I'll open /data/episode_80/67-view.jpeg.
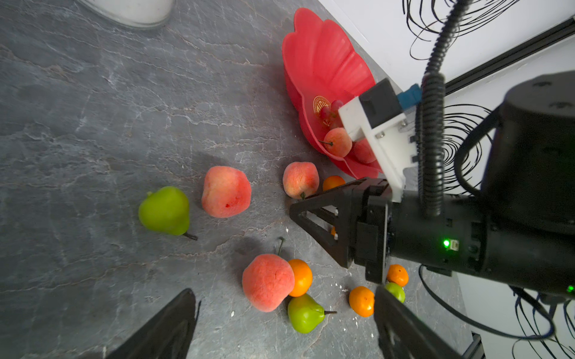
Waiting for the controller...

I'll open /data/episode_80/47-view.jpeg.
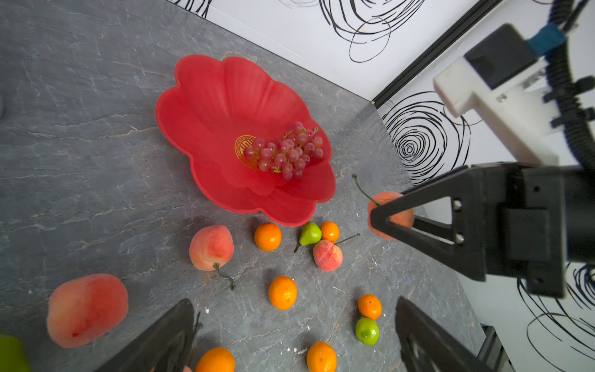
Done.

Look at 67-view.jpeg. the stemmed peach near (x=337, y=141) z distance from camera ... 28.6 cm
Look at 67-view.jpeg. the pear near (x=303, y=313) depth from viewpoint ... 18.8 cm
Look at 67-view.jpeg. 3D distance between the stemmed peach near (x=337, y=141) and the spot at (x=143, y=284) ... 25.7 cm
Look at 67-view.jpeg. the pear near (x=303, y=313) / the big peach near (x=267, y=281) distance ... 5.9 cm
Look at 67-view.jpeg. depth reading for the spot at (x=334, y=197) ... 17.5 cm
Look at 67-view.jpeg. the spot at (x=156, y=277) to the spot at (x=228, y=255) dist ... 5.5 cm
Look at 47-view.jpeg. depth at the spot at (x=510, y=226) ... 11.5 cm
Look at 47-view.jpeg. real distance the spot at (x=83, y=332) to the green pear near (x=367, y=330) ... 28.7 cm
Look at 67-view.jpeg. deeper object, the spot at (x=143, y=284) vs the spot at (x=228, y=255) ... the spot at (x=228, y=255)
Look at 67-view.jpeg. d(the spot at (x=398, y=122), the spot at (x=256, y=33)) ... 23.1 cm
